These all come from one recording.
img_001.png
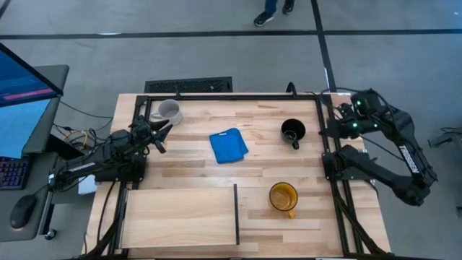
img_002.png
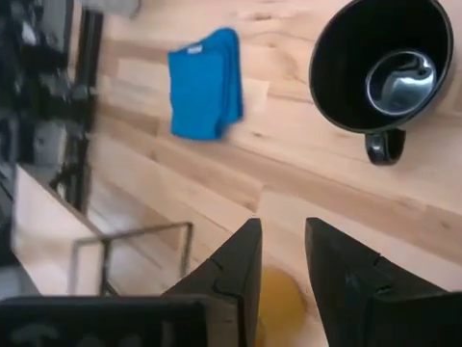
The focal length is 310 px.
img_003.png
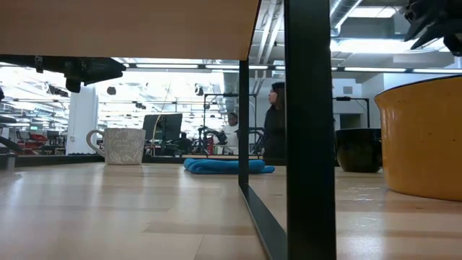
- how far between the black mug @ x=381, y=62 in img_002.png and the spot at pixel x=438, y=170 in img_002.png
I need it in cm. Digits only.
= 11.9
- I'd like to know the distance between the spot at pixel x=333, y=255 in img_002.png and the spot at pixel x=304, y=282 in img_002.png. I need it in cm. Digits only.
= 32.9
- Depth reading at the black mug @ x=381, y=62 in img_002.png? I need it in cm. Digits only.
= 30.3
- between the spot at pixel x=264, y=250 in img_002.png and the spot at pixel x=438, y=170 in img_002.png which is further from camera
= spot at pixel x=264, y=250 in img_002.png
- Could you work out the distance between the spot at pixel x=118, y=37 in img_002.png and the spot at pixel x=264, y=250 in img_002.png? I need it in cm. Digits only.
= 56.3
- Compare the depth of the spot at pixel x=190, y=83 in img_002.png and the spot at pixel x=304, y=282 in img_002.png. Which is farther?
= spot at pixel x=190, y=83 in img_002.png
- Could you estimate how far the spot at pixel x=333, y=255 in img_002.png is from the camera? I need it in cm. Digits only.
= 7.6
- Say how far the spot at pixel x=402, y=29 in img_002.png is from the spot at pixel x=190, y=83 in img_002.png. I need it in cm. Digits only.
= 32.0
